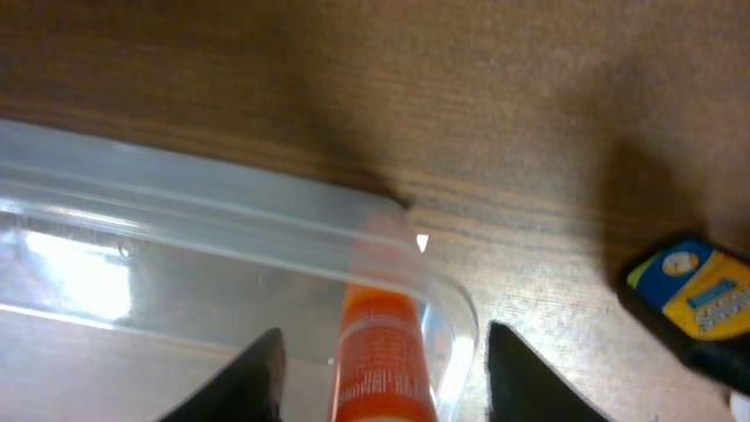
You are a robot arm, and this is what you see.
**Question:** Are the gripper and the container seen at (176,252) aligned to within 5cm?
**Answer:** no

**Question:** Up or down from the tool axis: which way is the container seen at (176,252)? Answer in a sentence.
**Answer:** To aim directly at the container seen at (176,252), the end effector must shift, in its own frame, down.

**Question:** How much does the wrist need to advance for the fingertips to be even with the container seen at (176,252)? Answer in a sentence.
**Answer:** In the gripper's forward direction, the gap from the tips to the container seen at (176,252) measures 10.8cm.

